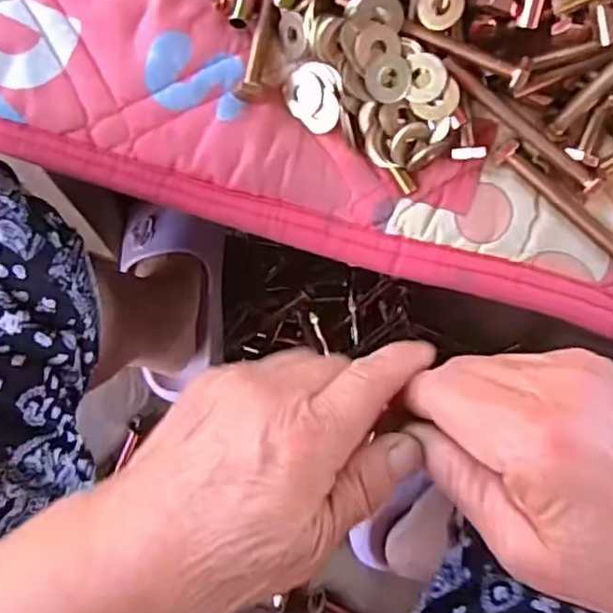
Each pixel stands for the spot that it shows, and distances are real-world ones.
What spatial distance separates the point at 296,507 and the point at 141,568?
0.05 meters

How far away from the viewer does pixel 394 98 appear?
1.030 ft

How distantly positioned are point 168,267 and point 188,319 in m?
0.06

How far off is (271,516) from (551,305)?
0.605 feet

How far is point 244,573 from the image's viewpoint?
0.742ft

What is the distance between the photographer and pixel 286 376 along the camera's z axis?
25.7 centimetres

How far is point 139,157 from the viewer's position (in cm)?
33.2

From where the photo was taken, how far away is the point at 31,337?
310mm

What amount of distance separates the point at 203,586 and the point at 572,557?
11.4 centimetres

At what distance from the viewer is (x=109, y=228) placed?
620mm

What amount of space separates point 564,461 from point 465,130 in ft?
0.59

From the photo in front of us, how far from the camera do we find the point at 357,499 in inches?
9.55

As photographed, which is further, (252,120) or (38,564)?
(252,120)

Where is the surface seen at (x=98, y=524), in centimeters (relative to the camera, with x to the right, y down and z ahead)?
(-7.0, 6.9, 23.1)

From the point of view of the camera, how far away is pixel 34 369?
12.68 inches

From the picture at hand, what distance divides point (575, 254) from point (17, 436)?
28.5 cm

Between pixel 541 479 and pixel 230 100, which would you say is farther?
pixel 230 100

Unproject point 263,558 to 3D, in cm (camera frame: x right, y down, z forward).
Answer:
(-1.5, 7.6, 22.6)

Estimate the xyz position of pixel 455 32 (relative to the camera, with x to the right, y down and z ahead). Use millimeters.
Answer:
(78, -144, 319)

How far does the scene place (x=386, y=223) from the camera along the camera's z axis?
0.34 meters
